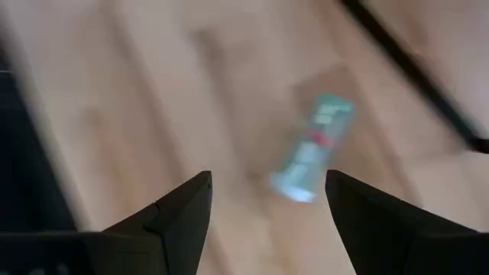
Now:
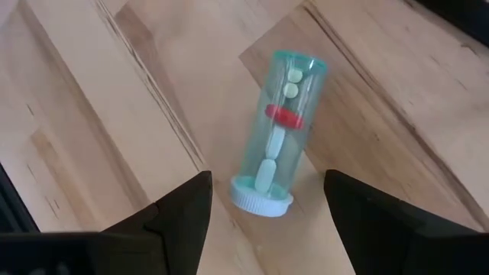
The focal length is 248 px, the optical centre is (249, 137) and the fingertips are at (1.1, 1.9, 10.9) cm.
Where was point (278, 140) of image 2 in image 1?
[311, 149]
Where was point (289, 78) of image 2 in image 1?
[324, 111]
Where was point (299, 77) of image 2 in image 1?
[332, 112]
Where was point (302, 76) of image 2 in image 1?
[335, 112]
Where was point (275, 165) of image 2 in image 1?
[306, 169]
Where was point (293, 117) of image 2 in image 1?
[326, 138]
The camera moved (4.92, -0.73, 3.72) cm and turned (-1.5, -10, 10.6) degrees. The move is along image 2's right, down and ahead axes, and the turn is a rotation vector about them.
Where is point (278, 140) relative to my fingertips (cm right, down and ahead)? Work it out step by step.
Same point in image 1: (311, 149)
Lens distortion: small
With the camera's turn undone = (311, 149) rotated by (1.5, 10, -10.6) degrees = (360, 127)
Shift in x = 360 − 278 = 82 px
Pixels from centre = 360 − 249 = 111 px
Depth = (focal length × move right − pixels from centre × move ahead) ÷ shift = (248 × 4.92 − 111 × 3.72) ÷ 82 = (1220.16 − 412.92) ÷ 82 = 807.24 ÷ 82 = 9.8 cm
Right of the camera = (x − centre x) × depth ÷ focal length = (278 − 249) × 9.8 ÷ 248 = 1.1 cm
Down from the camera = (y − centre y) × depth ÷ focal length = (140 − 137) × 9.8 ÷ 248 = 0.1 cm
From the fingertips = (right, down, depth) − fingertips = (1.1, 0.1, 9.8) − (1.1, 1.9, 10.9) = (0.0, -1.8, -1.1) cm
Between the fingers? no
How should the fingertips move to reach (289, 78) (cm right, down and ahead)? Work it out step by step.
Same point in image 1: (324, 111)
Lens distortion: small
With the camera's turn undone = (324, 111) rotated by (1.5, 10, -10.6) degrees = (367, 84)
Shift in x = 367 − 289 = 78 px
Pixels from centre = 367 − 249 = 118 px
Depth = (focal length × move right − pixels from centre × move ahead) ÷ shift = (248 × 4.92 − 118 × 3.72) ÷ 78 = (1220.16 − 438.96) ÷ 78 = 781.2 ÷ 78 = 10.0 cm
Right of the camera = (x − centre x) × depth ÷ focal length = (289 − 249) × 10.0 ÷ 248 = 1.6 cm
Down from the camera = (y − centre y) × depth ÷ focal length = (78 − 137) × 10.0 ÷ 248 = -2.4 cm
From the fingertips = (right, down, depth) − fingertips = (1.6, -2.4, 10.0) − (1.1, 1.9, 10.9) = (0.5, -4.3, -0.9) cm
Between the fingers? no
